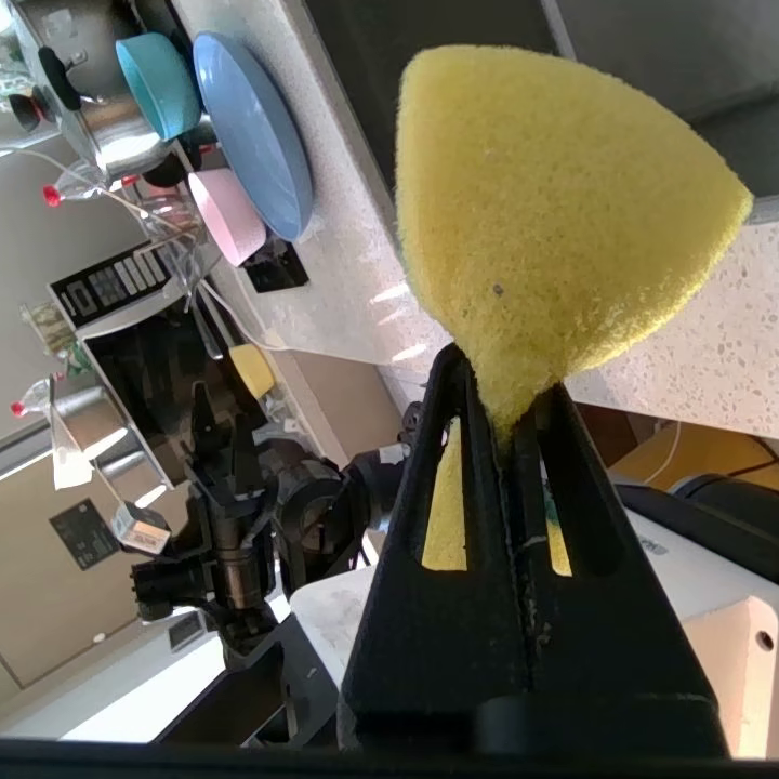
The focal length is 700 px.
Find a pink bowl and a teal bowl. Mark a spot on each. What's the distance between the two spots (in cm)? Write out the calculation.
Pink bowl: pixel (234, 223), depth ≈ 84.5 cm
Teal bowl: pixel (157, 74), depth ≈ 79.1 cm
Offset across the image ≈ 17.6 cm
Depth offset = 84.5 − 79.1 = 5.4 cm
Distance = √(offset across the image² + depth offset²) = √(17.6² + 5.4²) = 18.4 cm
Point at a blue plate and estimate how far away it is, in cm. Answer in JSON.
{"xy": [258, 136], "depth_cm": 62.7}
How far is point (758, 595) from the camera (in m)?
0.380
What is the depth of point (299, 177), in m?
0.607
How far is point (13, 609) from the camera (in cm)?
298.4
